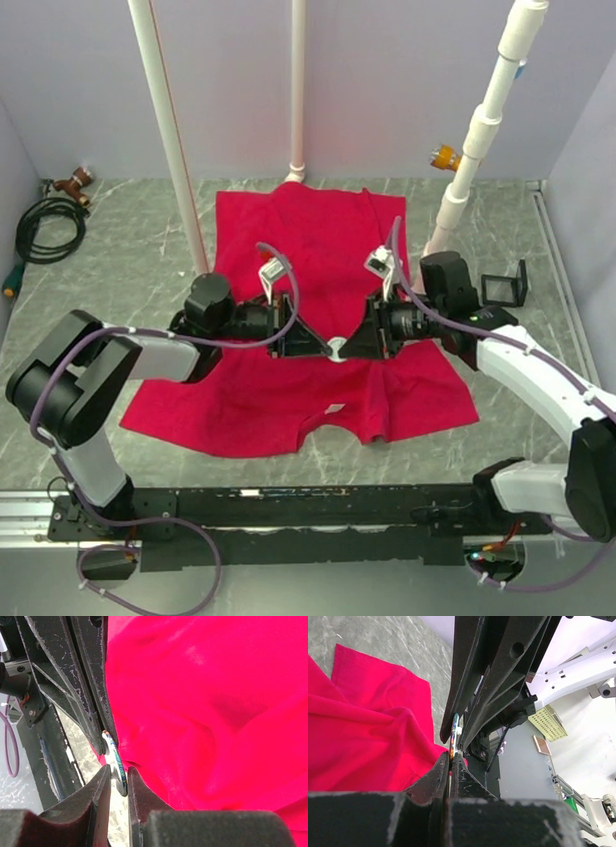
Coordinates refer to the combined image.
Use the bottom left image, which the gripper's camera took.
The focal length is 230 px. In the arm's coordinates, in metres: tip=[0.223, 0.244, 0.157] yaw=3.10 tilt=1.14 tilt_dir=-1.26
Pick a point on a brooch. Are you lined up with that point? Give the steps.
Brooch: at (117, 767)
Where the gripper would land if lowered straight down: (180, 772)
Offset right in the image ~ 0.007 m (as if seen from straight overhead; perspective puts the point's pixel left of the landing spot)
Offset up in the image ~ 0.001 m
Image right, in the arm's axes = (cos(yaw), sin(yaw)) = (cos(3.10), sin(3.10)) = (-0.999, 0.042)
Image up, in the arm's axes = (-sin(yaw), cos(yaw)) = (-0.042, -0.999)
Move = offset right * image right + offset up * image up = 0.007 * (-0.999, 0.042) + 0.001 * (-0.042, -0.999) = (-0.007, -0.001) m
Goal = tip + move = (0.223, 0.244) + (-0.007, -0.001) = (0.216, 0.243) m
Distance to move = sqrt((-0.007)**2 + (-0.001)**2) = 0.007 m
Lined up (within 0.02 m)? 0.007 < 0.02, so yes
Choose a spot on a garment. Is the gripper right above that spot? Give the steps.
Garment: at (227, 695)
Where the gripper would land if lowered straight down: (180, 772)
Offset right in the image ~ 0.037 m
Offset up in the image ~ 0.085 m
Image right, in the arm's axes = (cos(yaw), sin(yaw)) = (cos(3.10), sin(3.10)) = (-0.999, 0.042)
Image up, in the arm's axes = (-sin(yaw), cos(yaw)) = (-0.042, -0.999)
Move = offset right * image right + offset up * image up = 0.037 * (-0.999, 0.042) + 0.085 * (-0.042, -0.999) = (-0.041, -0.083) m
Goal = tip + move = (0.223, 0.244) + (-0.041, -0.083) = (0.182, 0.161) m
Distance to move = sqrt((-0.041)**2 + (-0.083)**2) = 0.093 m
Lined up (within 0.02 m)? 0.093 >= 0.02, so no
